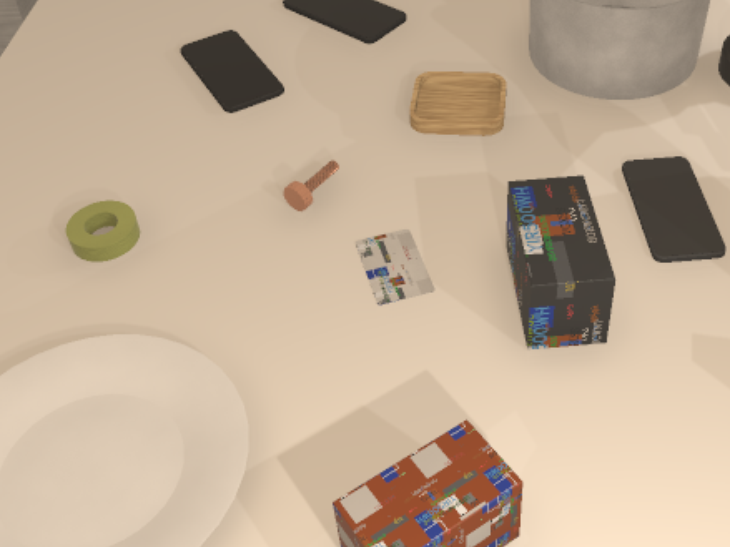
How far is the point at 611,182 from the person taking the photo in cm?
96.4

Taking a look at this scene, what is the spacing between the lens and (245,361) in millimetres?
843

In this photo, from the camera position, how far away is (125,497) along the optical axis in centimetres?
75.6

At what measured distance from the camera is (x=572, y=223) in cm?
81.3

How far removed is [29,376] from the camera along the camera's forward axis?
2.730 feet

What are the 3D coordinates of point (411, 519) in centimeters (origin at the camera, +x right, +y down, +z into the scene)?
(3.1, 16.0, 64.4)

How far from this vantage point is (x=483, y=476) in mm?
662

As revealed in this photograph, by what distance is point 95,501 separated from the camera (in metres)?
0.756

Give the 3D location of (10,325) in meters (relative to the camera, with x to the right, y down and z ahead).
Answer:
(-0.315, 0.045, 0.894)

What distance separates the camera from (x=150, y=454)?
0.781m

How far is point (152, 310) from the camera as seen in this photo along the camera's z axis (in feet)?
2.930

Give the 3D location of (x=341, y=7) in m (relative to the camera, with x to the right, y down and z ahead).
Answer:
(-0.029, -0.332, 1.213)
